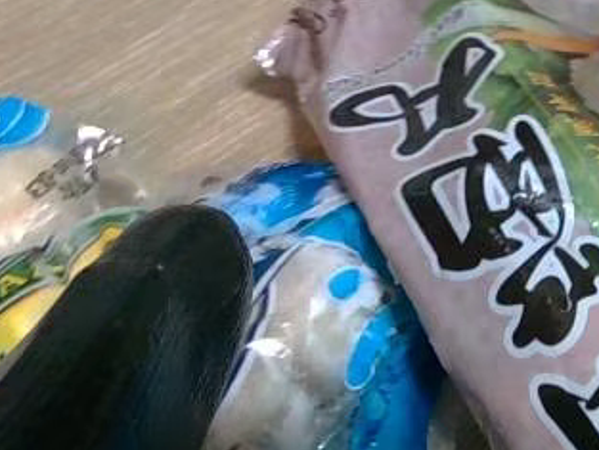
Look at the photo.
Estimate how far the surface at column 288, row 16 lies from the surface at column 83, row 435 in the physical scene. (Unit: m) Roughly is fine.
approx. 0.17 m
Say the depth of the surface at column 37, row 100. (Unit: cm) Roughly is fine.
approx. 21 cm
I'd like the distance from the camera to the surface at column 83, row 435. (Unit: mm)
approx. 65 mm
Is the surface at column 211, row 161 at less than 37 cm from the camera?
yes
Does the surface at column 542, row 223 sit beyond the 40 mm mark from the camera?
yes
